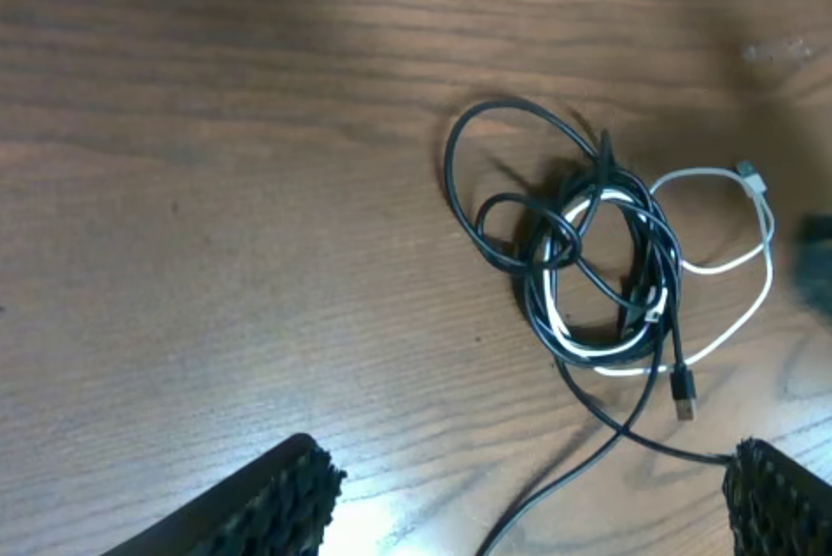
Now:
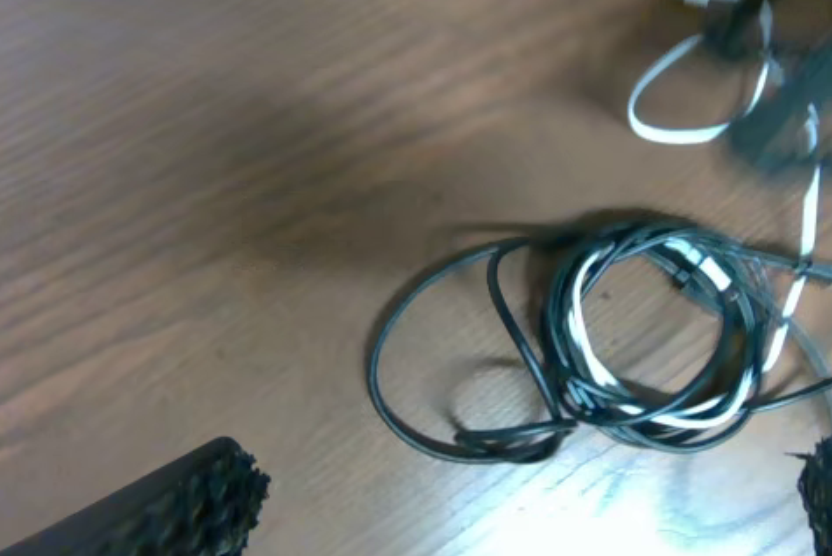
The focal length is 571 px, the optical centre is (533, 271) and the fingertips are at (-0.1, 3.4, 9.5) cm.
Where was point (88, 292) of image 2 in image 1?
[60, 77]
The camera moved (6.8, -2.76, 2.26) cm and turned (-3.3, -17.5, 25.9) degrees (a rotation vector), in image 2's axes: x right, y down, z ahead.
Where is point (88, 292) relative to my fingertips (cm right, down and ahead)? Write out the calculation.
Same point in image 1: (60, 77)
Lens distortion: small
Corrected for the turn = (60, 77) rotated by (3.3, 17.5, -25.9) degrees = (259, 234)
Parallax in x = 259 - 88 = 171 px
Pixels from centre = 259 - 533 = -274 px
Depth = (focal length * move right - pixels from centre * move ahead) / parallax = (571 * 6.8 - (-274) * 2.26) / 171 = (3882.8 - (-619.24)) / 171 = 4502.04 / 171 = 26.3 cm
Right of the camera: about -20.8 cm
Down from the camera: about 0.9 cm
Offset = (right, down, depth) - fingertips = (-20.8, 0.9, 26.3) - (-0.1, 3.4, 9.5) = (-20.7, -2.5, 16.8) cm
Between the fingers? no
